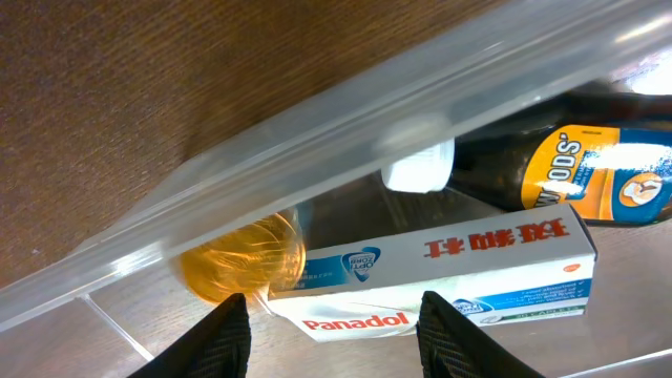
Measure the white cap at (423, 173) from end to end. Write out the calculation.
True size ≈ 2.6 cm
Edge pixels: (388, 188), (453, 161)
Size in the image = √((453 - 388)² + (188 - 161)²) = 70 px
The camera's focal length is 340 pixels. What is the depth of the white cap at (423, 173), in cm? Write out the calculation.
Depth = focal length · true size / size in the image = 340 · 2.6 / 70 = 12.6 cm
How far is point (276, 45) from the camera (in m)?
0.135
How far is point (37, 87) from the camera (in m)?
0.142
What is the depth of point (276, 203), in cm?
16.6
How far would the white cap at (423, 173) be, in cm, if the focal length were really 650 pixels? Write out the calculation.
Depth = focal length · true size / size in the image = 650 · 2.6 / 70 = 24.1 cm
